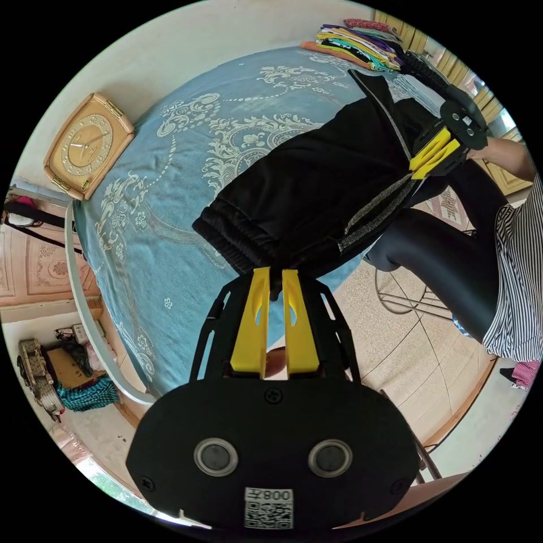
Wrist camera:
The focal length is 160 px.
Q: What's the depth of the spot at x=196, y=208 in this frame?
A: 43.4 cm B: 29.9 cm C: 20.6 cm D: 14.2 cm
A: B
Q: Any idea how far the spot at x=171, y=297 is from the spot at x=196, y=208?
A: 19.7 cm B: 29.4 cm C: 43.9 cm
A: A
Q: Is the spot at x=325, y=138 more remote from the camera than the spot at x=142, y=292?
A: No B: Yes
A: A
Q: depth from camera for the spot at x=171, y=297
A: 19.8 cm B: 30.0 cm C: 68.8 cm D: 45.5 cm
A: B
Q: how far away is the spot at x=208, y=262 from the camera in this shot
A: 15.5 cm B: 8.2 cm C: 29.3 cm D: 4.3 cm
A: C
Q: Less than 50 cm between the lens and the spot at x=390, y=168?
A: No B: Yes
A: B
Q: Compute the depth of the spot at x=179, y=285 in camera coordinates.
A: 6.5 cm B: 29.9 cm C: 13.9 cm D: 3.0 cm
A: B
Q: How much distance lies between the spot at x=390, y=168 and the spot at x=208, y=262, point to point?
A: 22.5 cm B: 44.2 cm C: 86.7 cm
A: B
